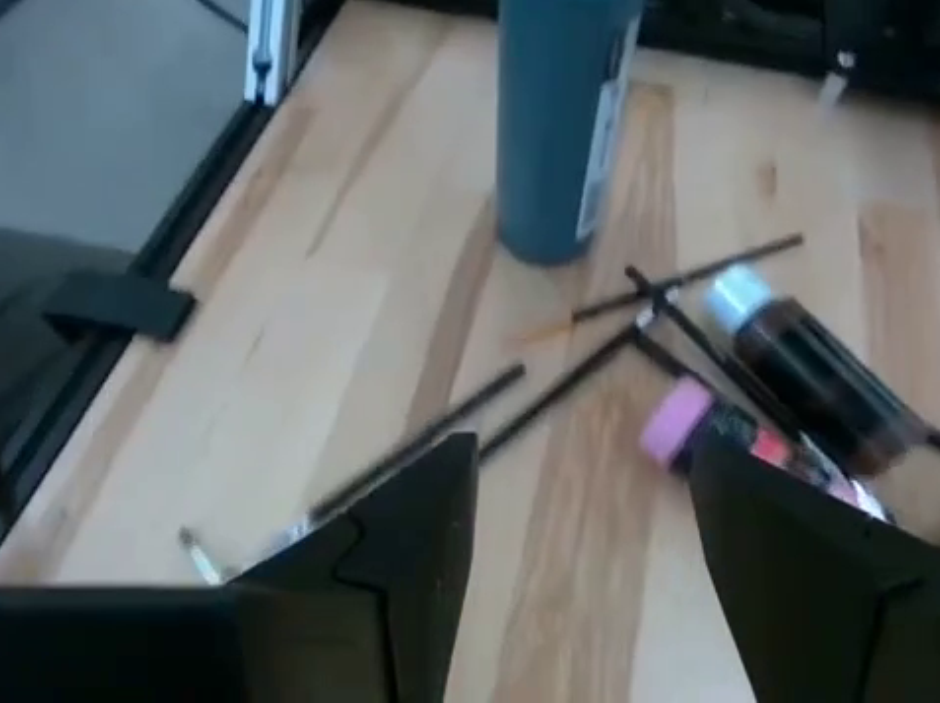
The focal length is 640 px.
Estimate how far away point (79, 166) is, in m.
1.423
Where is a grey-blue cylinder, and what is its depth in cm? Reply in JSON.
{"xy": [568, 32], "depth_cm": 20.5}
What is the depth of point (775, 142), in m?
0.360
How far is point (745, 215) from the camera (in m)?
0.331
